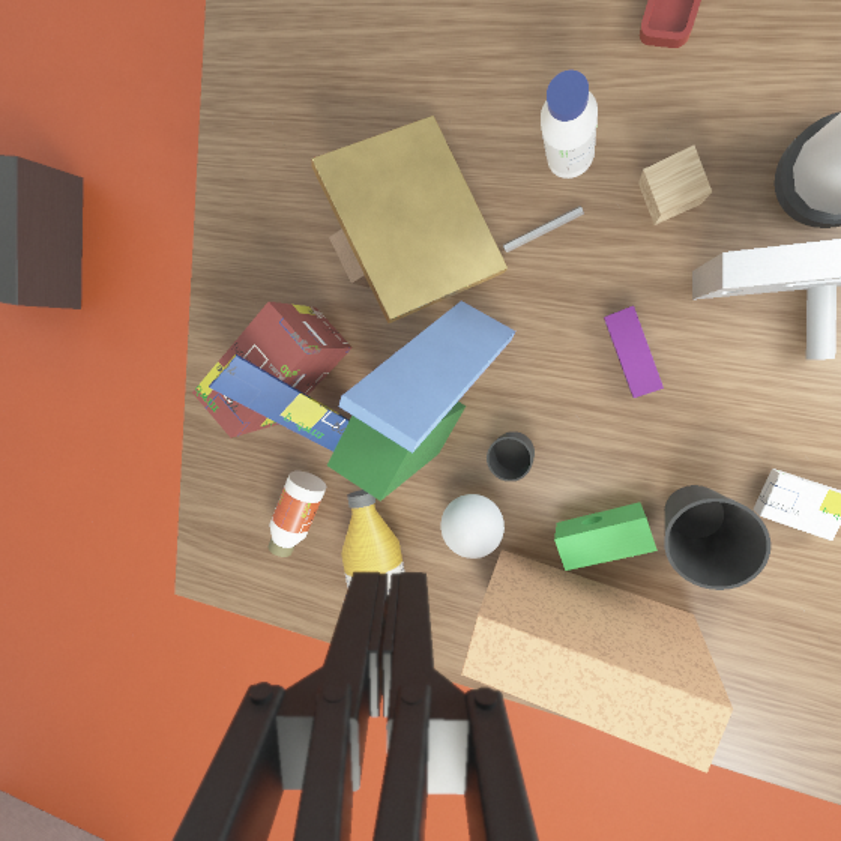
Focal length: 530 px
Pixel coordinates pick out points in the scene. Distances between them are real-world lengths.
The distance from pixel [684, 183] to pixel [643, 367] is 6 inches.
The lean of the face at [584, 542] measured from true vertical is 90°.
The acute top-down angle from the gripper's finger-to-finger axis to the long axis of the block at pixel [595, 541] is 21°.
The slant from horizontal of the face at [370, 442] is 0°.
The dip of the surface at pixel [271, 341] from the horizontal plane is 0°.
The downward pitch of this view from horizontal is 72°.
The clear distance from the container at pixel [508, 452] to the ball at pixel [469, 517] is 1 inch.
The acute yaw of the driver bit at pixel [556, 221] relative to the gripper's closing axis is 25°.
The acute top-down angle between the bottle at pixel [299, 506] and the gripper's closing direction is 66°.
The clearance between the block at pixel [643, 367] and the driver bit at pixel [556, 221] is 4 inches.
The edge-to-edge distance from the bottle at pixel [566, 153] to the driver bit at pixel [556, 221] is 1 inch.
